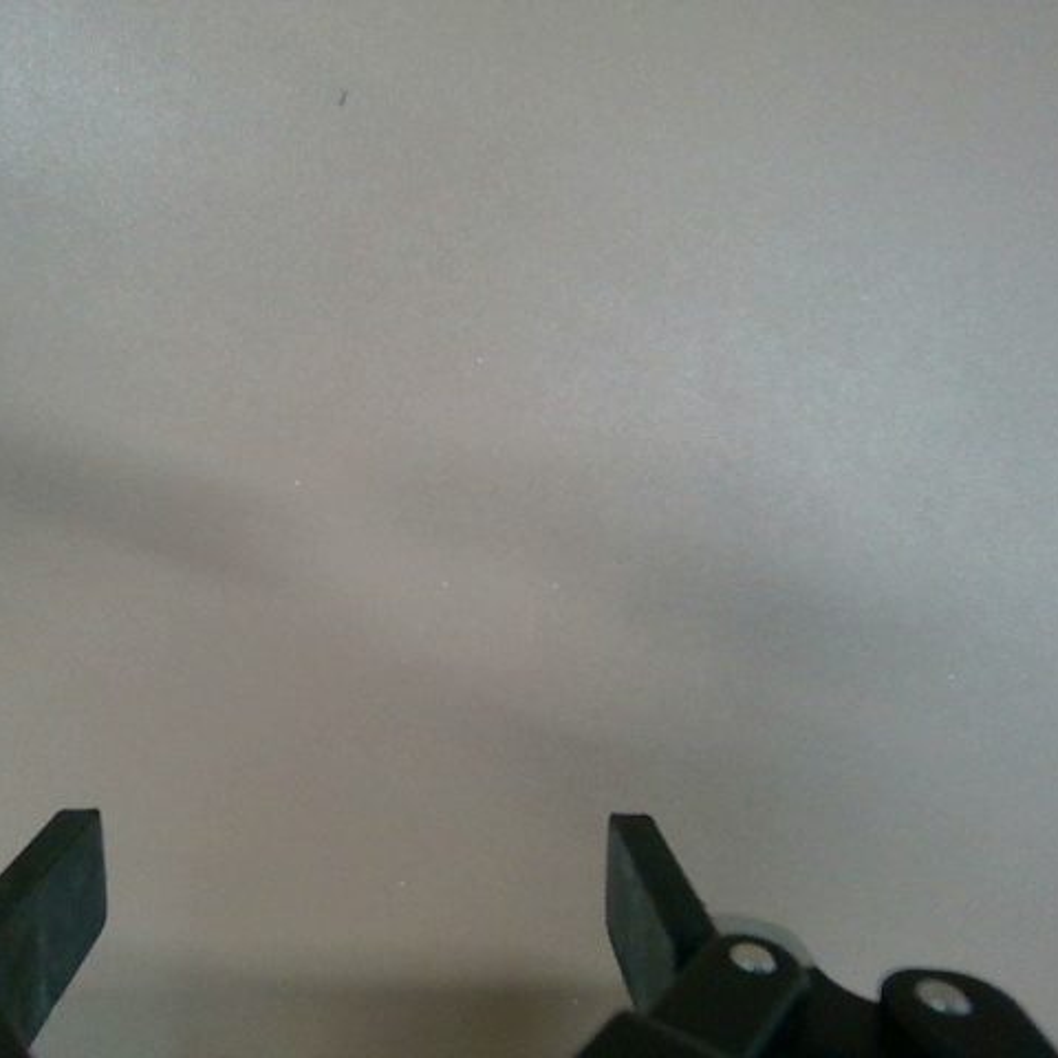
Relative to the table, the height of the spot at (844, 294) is 0 millimeters.
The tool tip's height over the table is 149 millimeters.
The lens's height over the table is 291 millimeters.
